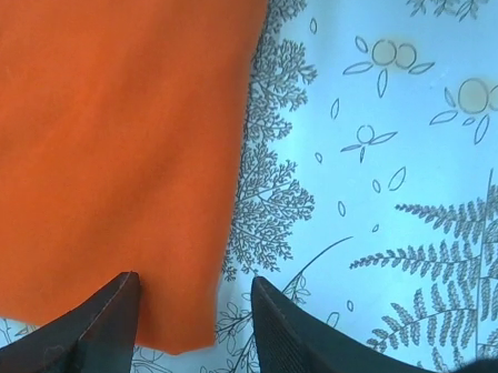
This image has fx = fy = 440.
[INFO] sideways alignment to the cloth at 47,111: 2.1 inches to the left
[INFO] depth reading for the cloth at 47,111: 6.2 inches
